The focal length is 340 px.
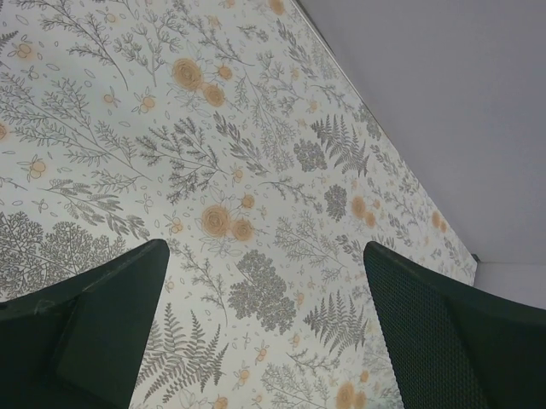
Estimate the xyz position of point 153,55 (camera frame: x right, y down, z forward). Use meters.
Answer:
(-0.129, -0.174, 0.380)

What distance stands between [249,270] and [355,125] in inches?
13.37

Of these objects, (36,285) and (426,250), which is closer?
(36,285)

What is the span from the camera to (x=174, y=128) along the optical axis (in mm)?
389

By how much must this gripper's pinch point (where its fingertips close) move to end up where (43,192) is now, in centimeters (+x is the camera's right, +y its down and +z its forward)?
(-20.3, -3.1, 15.5)

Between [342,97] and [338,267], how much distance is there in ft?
0.969

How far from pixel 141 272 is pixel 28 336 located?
0.185 ft

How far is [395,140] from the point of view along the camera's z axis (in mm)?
687

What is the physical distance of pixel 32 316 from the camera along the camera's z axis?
0.066 metres

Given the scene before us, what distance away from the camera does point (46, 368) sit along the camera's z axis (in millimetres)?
70

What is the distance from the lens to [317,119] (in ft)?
1.783

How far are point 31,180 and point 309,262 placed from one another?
1.191ft

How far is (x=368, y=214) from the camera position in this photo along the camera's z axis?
61.0cm

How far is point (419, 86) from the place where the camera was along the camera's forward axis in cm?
58.5

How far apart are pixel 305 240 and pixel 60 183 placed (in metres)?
0.328

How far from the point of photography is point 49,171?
1.010 ft

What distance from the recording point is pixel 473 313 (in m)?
0.071

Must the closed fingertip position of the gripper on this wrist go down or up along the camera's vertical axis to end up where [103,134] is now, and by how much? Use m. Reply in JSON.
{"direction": "up", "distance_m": 0.093}

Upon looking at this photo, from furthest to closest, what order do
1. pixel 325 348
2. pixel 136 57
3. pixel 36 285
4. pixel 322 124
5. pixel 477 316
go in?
pixel 322 124, pixel 325 348, pixel 136 57, pixel 36 285, pixel 477 316

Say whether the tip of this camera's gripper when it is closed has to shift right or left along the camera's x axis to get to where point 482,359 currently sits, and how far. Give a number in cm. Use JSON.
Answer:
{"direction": "right", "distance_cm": 4.6}

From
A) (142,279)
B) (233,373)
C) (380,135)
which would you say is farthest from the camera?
(380,135)

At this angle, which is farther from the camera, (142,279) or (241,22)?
(241,22)

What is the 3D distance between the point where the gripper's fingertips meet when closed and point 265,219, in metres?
0.313

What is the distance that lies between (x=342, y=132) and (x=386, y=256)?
19.30 inches

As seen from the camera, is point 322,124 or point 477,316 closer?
point 477,316

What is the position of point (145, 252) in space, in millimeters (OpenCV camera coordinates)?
(-46, 17, 126)

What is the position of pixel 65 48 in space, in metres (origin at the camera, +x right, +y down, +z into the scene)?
(-0.197, -0.157, 0.324)
